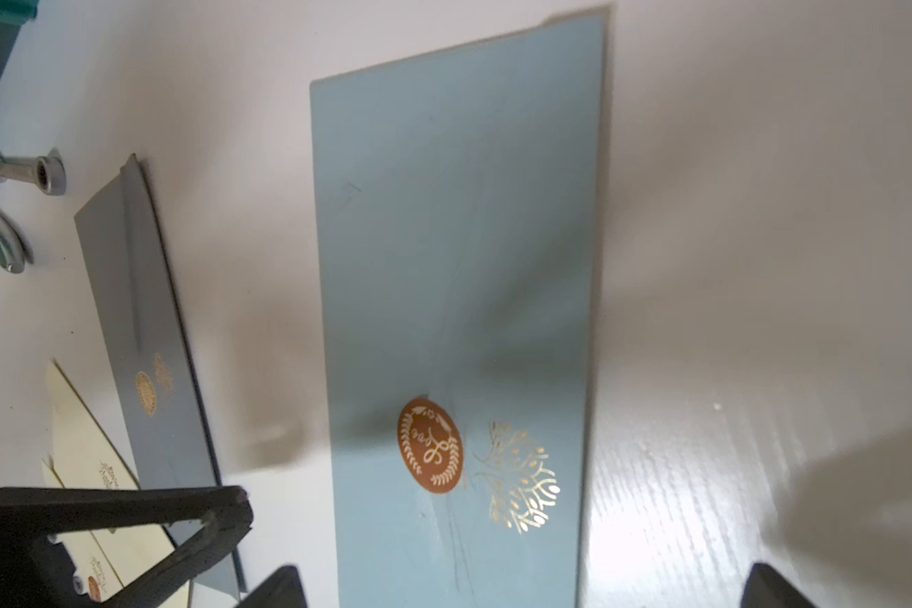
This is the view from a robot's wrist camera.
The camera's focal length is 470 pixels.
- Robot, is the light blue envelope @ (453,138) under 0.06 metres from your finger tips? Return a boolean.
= false
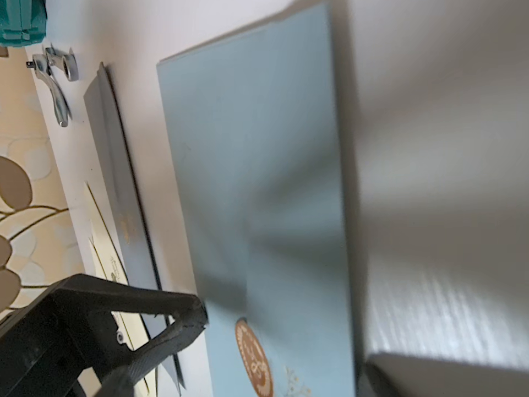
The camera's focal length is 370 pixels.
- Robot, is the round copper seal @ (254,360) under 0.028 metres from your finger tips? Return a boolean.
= false
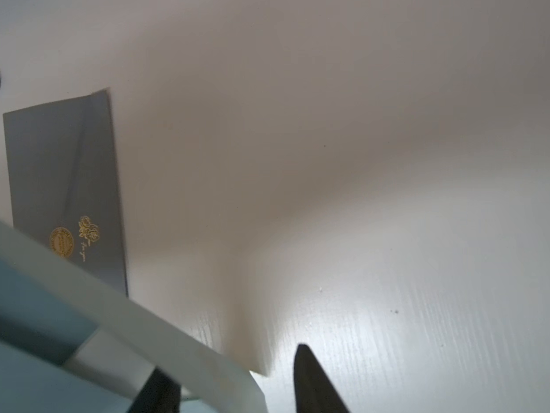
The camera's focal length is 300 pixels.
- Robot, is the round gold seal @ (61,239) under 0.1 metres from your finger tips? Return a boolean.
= false
